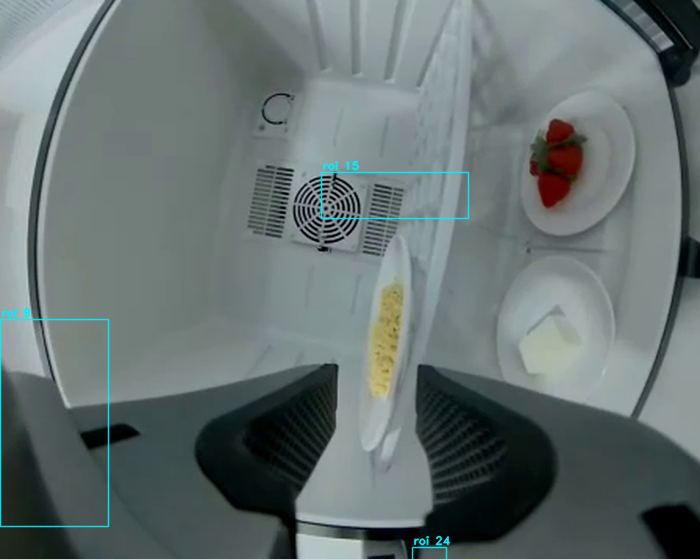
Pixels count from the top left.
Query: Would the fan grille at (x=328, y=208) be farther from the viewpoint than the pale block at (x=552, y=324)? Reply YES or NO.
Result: YES.
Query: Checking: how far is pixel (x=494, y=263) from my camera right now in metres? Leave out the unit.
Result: 0.280
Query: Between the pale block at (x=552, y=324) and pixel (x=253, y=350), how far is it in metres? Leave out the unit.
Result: 0.310
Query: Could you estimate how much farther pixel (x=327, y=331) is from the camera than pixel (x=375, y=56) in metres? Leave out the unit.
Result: 0.117
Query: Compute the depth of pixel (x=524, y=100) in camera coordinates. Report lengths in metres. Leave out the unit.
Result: 0.183
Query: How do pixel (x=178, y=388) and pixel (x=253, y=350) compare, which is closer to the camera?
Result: pixel (x=178, y=388)
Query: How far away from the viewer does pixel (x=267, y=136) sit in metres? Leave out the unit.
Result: 0.265
